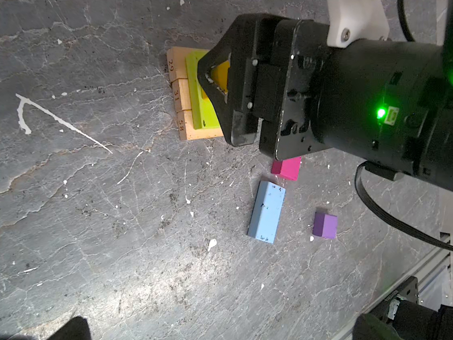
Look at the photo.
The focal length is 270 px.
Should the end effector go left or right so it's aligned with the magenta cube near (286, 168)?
Pretty sure it's right.
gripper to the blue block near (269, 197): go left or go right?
right
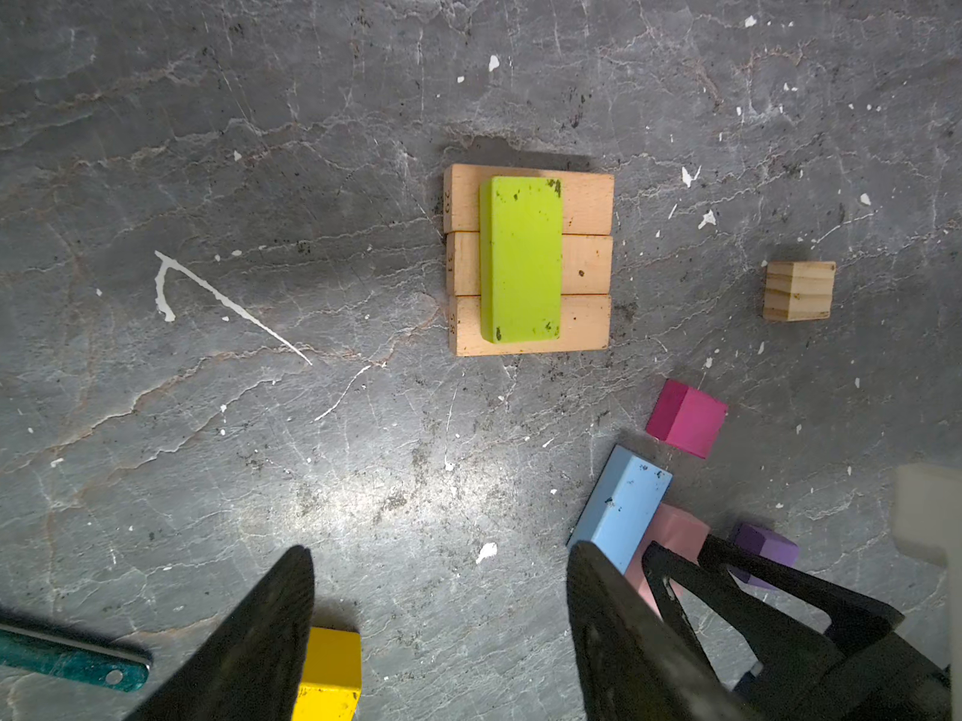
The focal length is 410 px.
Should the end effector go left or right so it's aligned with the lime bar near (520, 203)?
Pretty sure it's right.
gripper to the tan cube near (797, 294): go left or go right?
right
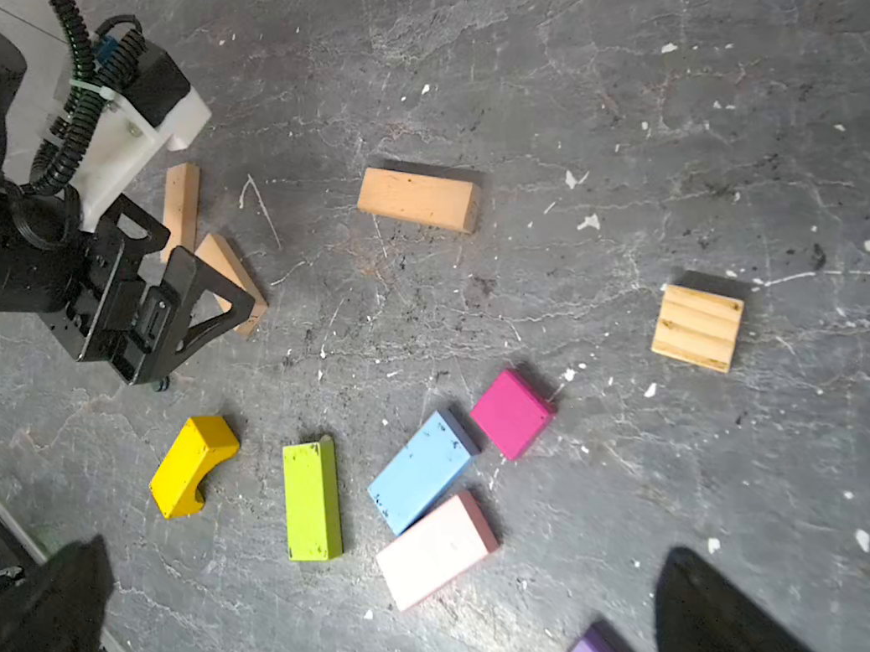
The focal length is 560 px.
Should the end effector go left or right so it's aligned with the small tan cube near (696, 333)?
Pretty sure it's right.
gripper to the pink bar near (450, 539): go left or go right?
right
